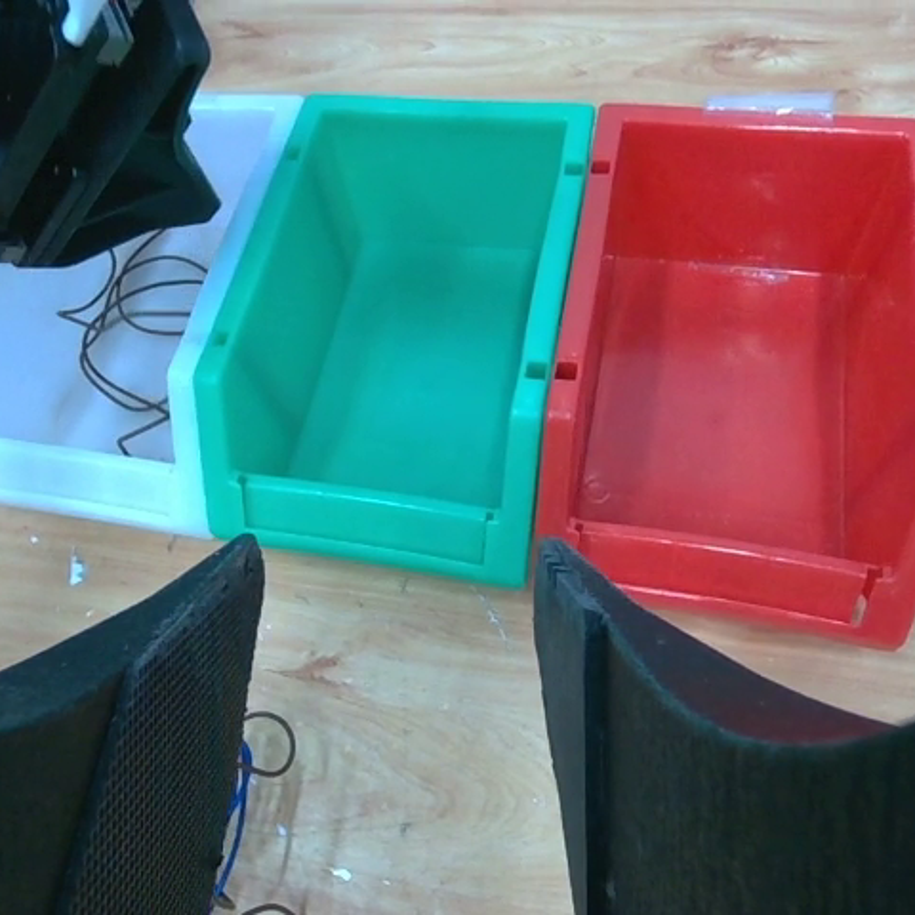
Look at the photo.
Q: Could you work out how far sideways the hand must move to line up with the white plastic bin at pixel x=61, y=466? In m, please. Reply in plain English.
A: Measured sideways from the fingers, the position of the white plastic bin at pixel x=61, y=466 is 0.139m to the left.
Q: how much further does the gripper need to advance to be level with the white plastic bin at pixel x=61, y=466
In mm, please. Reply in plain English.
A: In the gripper's forward direction, the gap from the tips to the white plastic bin at pixel x=61, y=466 measures 120mm.
